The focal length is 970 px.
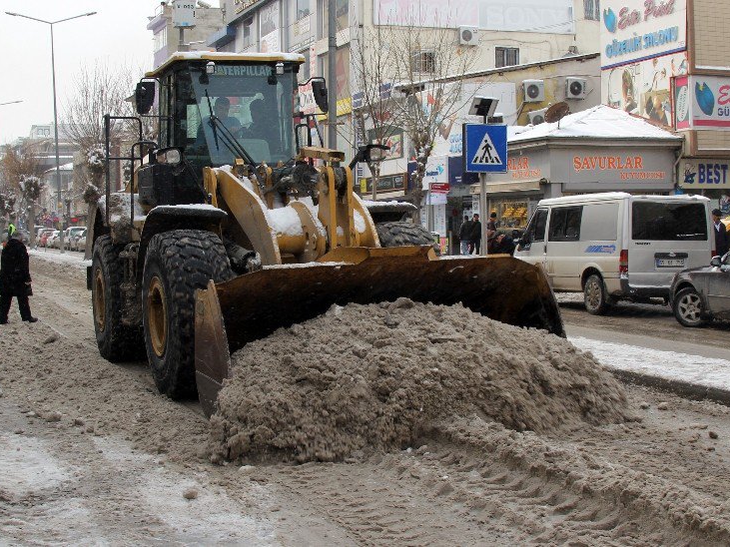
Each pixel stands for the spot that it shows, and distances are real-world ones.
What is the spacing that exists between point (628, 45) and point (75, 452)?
2587 centimetres

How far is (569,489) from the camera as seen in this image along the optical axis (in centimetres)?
515

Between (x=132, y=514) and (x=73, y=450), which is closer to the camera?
(x=132, y=514)

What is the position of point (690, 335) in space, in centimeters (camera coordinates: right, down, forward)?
(452, 87, 1368)

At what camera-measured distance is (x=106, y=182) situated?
1044 cm

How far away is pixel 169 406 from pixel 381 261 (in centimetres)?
217

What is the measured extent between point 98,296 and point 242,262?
3688 mm

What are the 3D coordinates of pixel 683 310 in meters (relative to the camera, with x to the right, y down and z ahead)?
(4.84, 0.57, 14.98)

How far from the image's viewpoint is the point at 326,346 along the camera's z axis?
6.59 meters

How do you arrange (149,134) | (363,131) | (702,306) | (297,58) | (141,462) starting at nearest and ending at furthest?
(141,462) → (297,58) → (149,134) → (702,306) → (363,131)

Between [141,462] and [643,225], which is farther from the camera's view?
[643,225]

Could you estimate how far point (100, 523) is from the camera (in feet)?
16.5

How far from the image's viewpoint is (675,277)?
1526 centimetres

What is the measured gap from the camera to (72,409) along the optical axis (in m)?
7.87

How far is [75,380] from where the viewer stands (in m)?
9.22

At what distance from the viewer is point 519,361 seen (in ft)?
21.9

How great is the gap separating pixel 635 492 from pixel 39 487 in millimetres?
3357

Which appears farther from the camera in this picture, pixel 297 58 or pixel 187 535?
pixel 297 58

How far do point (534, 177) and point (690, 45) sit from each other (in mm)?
5450

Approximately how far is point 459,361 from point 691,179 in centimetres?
2363

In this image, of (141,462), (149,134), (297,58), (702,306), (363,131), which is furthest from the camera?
(363,131)

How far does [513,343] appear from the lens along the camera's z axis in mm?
6961

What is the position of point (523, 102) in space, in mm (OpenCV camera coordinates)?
(5649, -6102, 34855)
